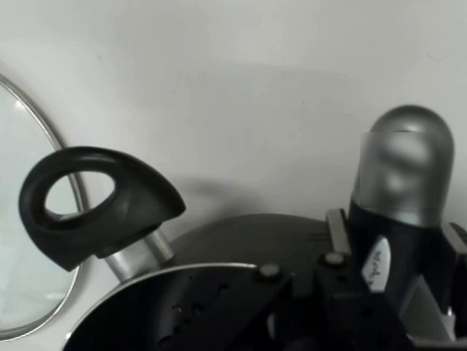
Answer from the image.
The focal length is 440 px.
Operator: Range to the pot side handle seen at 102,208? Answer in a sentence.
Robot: Looking through the camera, the pot side handle seen at 102,208 is about 22.3 centimeters away.
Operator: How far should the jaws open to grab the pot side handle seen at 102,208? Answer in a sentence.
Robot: The width of the pot side handle seen at 102,208 is 7.4 centimeters.
